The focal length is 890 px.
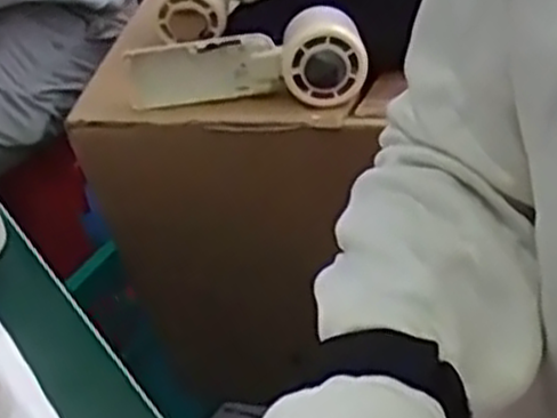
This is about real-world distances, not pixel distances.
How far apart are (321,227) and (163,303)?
0.213 metres

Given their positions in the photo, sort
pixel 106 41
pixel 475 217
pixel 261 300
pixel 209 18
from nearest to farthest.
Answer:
1. pixel 475 217
2. pixel 209 18
3. pixel 261 300
4. pixel 106 41

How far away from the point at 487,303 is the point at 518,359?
0.025 metres

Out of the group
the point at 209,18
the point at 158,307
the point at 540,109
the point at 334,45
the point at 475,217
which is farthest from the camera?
the point at 158,307

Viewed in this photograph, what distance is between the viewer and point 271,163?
0.634 metres

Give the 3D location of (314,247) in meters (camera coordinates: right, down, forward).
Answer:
(0.029, 0.031, 0.722)

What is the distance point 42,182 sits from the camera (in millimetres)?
1386

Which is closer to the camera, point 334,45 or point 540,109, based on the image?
point 540,109

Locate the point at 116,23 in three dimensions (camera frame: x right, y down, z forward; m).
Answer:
(-0.192, -0.220, 1.048)

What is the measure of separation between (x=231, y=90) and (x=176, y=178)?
83 millimetres

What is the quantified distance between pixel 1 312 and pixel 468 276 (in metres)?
0.244

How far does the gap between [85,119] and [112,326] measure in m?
0.550

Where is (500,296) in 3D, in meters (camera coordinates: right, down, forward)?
(0.089, 0.035, 0.355)

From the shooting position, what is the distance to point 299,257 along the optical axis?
0.735 metres

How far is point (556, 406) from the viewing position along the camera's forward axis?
373mm

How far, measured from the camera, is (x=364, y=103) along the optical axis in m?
0.605

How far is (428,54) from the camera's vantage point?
0.389 m

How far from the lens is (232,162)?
63.8cm

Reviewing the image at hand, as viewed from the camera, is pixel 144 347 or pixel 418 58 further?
pixel 144 347

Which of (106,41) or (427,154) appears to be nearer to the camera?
(427,154)

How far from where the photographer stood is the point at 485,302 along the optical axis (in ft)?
1.147

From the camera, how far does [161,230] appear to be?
2.380 ft

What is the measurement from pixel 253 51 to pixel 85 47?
48.7 centimetres
